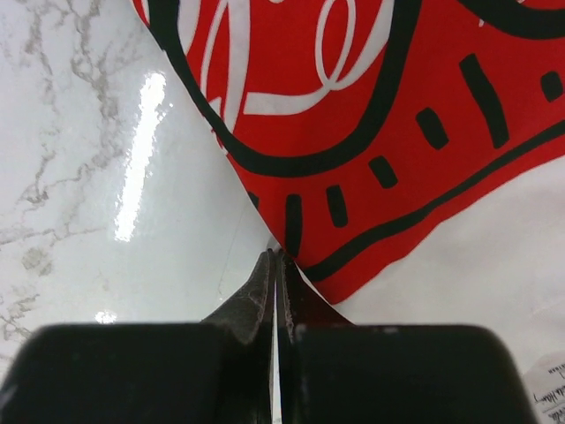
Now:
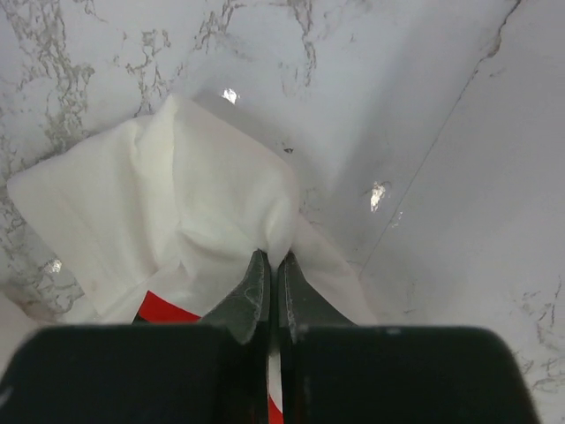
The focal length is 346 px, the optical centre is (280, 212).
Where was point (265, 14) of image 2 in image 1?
out of view
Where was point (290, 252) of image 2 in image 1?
moved
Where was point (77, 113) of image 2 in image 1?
out of view
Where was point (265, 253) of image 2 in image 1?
moved
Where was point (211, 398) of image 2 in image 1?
on the gripper
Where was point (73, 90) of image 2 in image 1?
out of view
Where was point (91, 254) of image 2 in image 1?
out of view
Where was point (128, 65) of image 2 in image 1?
out of view
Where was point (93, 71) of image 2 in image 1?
out of view
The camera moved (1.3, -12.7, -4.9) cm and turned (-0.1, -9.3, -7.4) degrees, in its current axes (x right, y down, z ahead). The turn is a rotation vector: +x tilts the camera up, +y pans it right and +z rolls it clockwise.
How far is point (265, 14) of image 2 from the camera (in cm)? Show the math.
Match in image 1: out of view, so can't triangulate
Depth by eye ≈ 13.0 cm
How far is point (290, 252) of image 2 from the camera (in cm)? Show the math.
Match in image 1: it moved, so can't triangulate
Depth by eye ≈ 14.4 cm
